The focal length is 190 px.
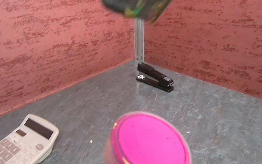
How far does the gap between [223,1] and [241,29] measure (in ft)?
0.35

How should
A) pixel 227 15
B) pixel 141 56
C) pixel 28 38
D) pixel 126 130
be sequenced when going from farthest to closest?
pixel 141 56 > pixel 227 15 > pixel 28 38 > pixel 126 130

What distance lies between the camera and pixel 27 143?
40.8 cm

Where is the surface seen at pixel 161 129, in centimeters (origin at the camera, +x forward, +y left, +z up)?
(7.5, -1.2, -1.8)

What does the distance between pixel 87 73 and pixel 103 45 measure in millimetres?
128

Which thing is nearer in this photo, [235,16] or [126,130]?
[126,130]

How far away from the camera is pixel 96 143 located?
1.422 feet

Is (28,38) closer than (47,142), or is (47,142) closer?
(47,142)

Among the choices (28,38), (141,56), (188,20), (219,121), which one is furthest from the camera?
(141,56)

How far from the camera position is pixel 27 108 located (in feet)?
1.88

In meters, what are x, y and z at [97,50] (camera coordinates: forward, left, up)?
(0.766, 0.133, 0.118)

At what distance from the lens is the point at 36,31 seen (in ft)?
1.92

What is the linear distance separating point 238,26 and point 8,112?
0.76 meters

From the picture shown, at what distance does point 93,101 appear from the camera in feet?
1.93

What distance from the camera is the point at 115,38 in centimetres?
81.7

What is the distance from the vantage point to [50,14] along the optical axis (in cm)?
60.1

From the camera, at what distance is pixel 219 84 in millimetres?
714

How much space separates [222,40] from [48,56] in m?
0.60

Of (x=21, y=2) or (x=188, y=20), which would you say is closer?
(x=21, y=2)

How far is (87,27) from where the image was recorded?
0.70 meters

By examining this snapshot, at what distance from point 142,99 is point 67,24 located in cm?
34.9

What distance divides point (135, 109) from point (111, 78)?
0.22m

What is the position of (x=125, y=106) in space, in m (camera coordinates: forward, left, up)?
(0.557, 0.016, -0.068)
